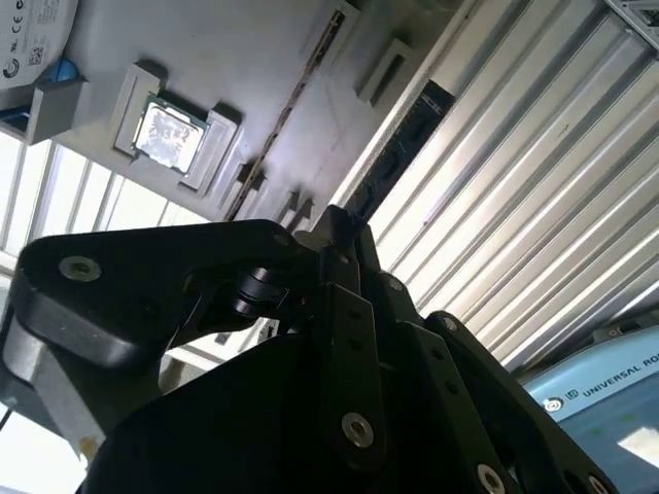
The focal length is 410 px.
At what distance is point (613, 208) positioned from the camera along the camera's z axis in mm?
274

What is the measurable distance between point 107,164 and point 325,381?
0.247m

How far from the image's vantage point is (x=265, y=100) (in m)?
0.236

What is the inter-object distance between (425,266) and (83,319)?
261 mm

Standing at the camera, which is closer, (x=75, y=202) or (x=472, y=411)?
(x=472, y=411)

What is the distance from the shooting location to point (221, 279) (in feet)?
0.315

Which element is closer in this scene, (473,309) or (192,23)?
(192,23)

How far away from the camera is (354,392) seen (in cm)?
6.9

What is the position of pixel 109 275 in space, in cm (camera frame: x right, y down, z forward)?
(-4.1, 0.5, 7.5)

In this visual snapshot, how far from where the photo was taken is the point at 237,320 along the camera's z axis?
107mm

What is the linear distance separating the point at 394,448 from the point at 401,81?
0.652 feet

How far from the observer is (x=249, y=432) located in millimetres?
64

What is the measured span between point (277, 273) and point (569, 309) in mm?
297

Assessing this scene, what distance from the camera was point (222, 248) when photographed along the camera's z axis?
9.6 cm

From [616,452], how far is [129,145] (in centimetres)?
46.4

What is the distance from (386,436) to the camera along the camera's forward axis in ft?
0.215

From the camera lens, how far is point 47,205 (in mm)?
283

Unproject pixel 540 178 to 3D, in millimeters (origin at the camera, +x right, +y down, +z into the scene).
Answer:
(138, -44, 265)

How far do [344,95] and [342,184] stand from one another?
0.058 meters

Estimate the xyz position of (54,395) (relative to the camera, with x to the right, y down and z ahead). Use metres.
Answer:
(-0.046, 0.025, 0.068)

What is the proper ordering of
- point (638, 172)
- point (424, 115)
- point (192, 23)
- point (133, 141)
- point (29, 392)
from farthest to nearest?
point (638, 172) > point (133, 141) > point (192, 23) > point (424, 115) > point (29, 392)

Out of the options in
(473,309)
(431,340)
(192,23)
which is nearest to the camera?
(431,340)

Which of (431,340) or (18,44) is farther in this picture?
(18,44)
